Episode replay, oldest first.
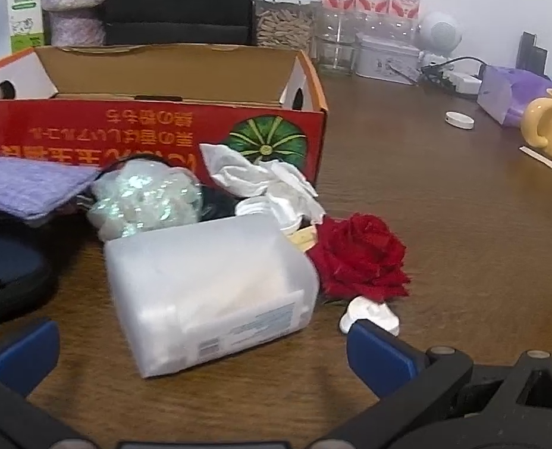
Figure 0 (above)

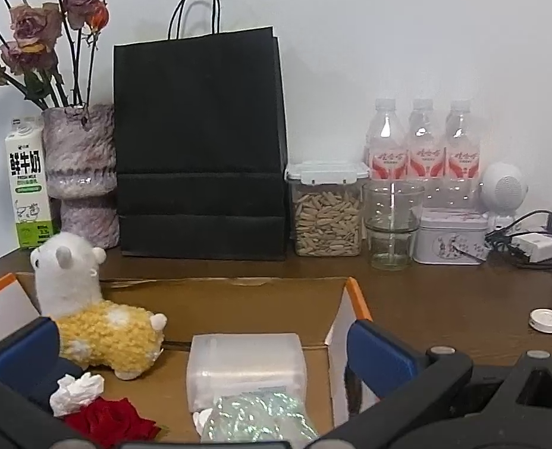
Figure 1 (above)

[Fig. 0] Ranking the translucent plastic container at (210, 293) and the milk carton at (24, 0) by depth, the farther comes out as the milk carton.
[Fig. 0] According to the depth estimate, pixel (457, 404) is 0.08 meters from the camera.
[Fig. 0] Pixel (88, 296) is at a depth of 0.22 meters.
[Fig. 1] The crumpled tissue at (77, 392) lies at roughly 0.26 meters from the camera.
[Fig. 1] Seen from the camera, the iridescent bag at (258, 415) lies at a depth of 0.23 meters.
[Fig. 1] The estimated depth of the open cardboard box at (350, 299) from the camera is 0.35 meters.
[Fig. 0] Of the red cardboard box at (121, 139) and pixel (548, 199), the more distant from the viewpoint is pixel (548, 199).
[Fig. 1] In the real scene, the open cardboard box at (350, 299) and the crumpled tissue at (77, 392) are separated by 0.22 meters, point to point.
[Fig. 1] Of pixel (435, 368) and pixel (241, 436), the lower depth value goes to pixel (435, 368).
